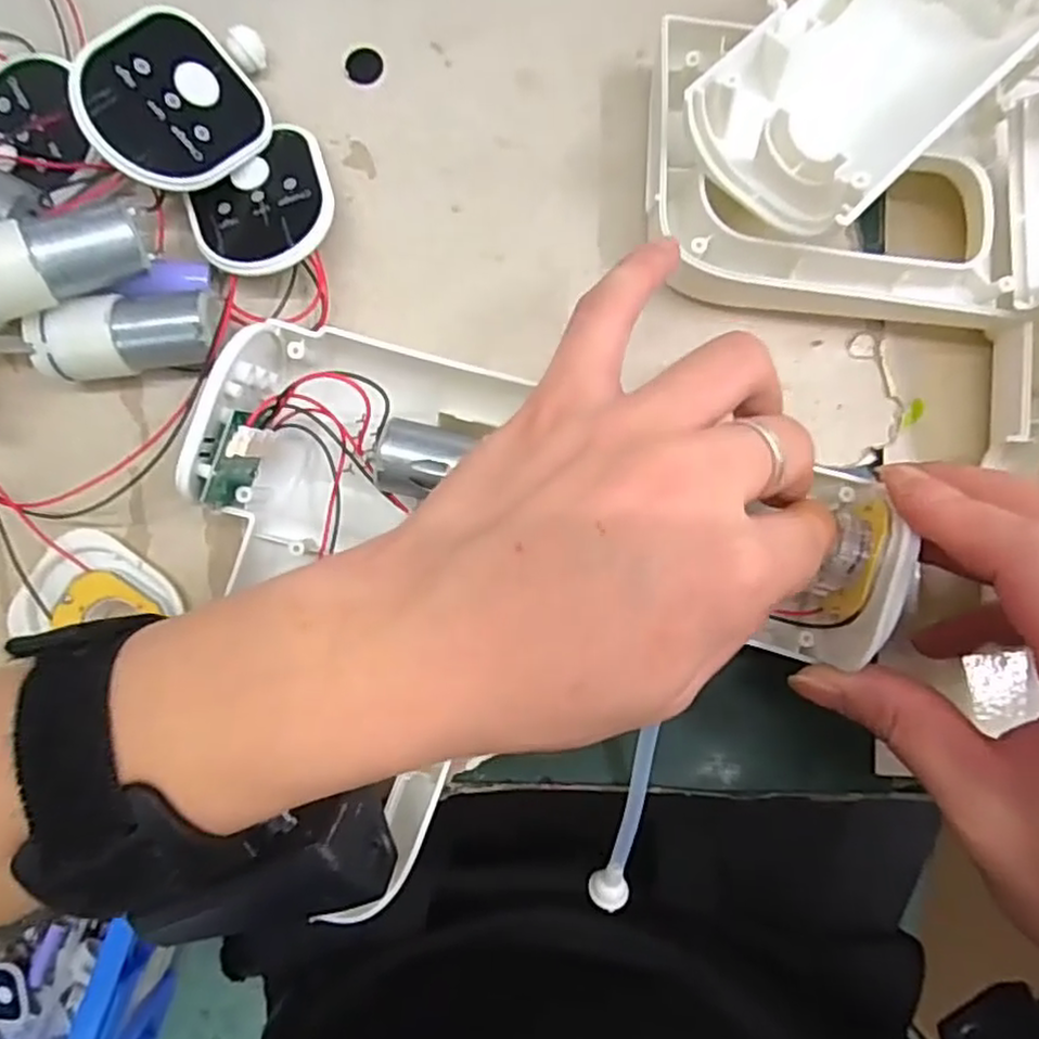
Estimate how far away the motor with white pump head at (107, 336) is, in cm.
24.7
